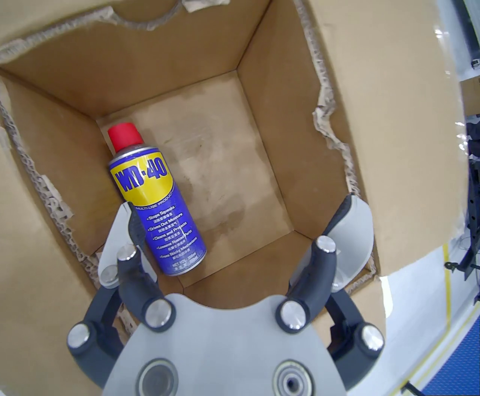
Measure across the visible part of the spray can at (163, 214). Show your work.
Physical size ~ 19.7 cm
Edge pixels: (116, 124), (191, 269)
Size in pixels = sqrt((191 - 116)**2 + (269 - 124)**2) = 163 px
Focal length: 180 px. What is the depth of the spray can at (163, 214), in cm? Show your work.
Depth = focal length * physical size / size in pixels = 180 * 19.7 / 163 = 21.8 cm
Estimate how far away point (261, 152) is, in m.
0.30
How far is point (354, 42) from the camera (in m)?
0.14
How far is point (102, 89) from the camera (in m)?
0.18
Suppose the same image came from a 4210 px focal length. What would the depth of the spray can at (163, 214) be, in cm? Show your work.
Depth = focal length * physical size / size in pixels = 4210 * 19.7 / 163 = 508.8 cm
